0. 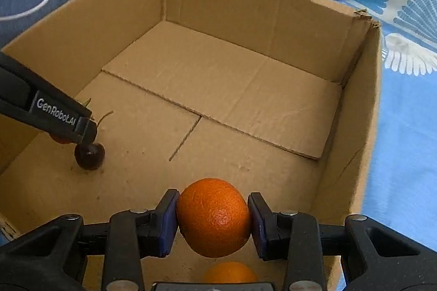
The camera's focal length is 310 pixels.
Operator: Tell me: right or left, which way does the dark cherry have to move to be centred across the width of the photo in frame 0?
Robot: right
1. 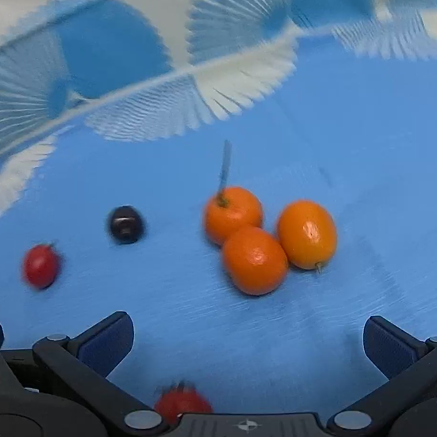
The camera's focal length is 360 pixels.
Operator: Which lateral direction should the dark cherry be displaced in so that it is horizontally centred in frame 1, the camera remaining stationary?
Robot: right
